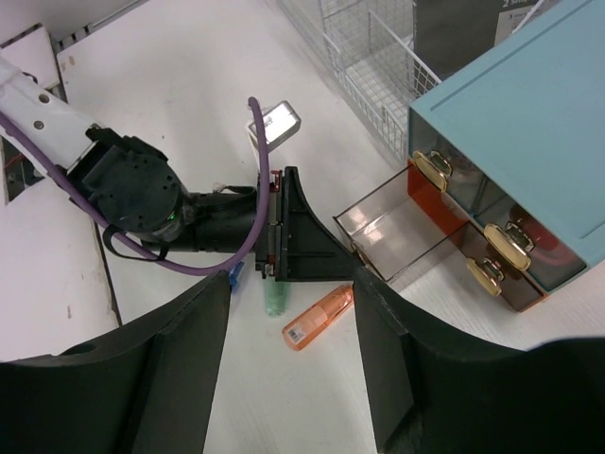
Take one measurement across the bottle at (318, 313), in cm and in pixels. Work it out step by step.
Physical size ≈ 2.3 cm
Opposite edges: (312, 307), (327, 324)
Apparent size = √((327 - 312)² + (324 - 307)²) = 23 px
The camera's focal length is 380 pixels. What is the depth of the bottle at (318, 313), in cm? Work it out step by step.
Distance = focal length · physical size / apparent size = 380 · 2.3 / 23 = 38.0 cm
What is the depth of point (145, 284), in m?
0.45
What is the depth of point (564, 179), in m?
0.24
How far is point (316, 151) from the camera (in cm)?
46.7
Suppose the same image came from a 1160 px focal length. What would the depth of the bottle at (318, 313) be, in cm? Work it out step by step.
Distance = focal length · physical size / apparent size = 1160 · 2.3 / 23 = 116.0 cm
